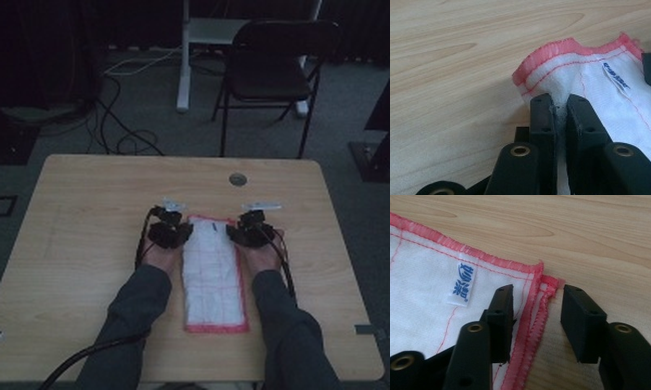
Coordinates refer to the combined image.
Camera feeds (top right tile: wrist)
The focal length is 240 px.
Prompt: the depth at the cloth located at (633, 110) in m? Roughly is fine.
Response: Approximately 0.15 meters.

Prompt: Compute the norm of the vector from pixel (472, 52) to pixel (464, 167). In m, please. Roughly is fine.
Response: Roughly 0.08 meters in a straight line.

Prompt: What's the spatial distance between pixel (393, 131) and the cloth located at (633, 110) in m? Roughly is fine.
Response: I get 0.14 meters.

